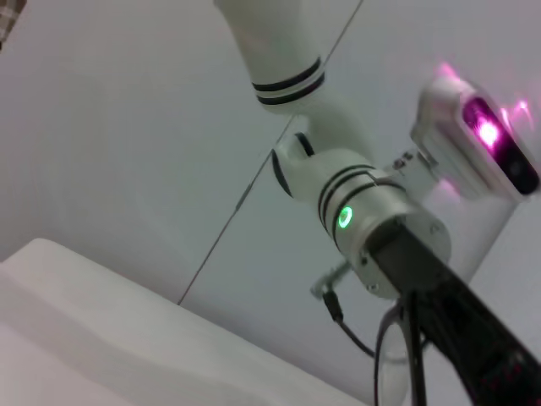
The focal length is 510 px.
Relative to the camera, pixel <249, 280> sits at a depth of 75.4 cm.
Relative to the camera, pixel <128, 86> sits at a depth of 68.9 cm.
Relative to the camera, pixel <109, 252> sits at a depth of 72.0 cm.
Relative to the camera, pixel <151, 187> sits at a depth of 71.4 cm.
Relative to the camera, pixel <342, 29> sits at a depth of 71.6 cm.
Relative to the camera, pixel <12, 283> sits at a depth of 54.0 cm.
